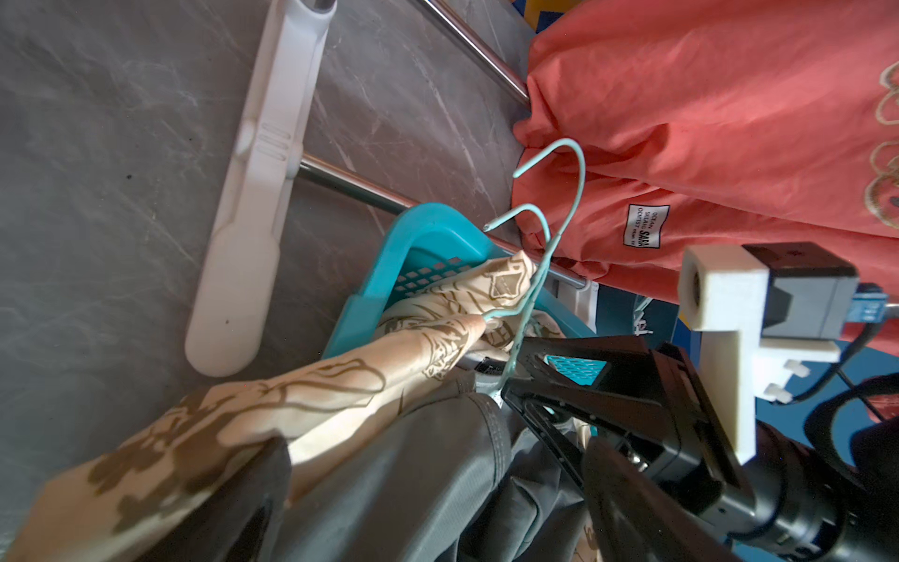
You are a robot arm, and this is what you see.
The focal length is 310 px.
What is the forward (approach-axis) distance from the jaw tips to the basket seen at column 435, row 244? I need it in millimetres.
106
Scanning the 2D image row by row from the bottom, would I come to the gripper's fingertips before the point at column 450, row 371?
Yes
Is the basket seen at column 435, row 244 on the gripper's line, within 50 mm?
Yes
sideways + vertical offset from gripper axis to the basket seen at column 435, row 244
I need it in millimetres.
left by 3, then up by 22
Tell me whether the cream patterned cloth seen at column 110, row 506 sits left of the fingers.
Yes
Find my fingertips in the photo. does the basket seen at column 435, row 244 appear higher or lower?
Higher
